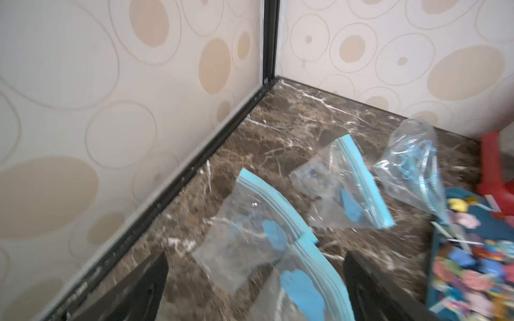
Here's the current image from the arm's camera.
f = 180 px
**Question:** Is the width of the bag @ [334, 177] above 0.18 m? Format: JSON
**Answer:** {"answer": false}

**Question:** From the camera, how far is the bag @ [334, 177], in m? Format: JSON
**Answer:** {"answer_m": 0.319}

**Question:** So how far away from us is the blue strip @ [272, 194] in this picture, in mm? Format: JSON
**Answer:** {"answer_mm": 263}

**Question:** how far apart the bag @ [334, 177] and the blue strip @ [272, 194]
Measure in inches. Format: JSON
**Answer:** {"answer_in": 5.1}

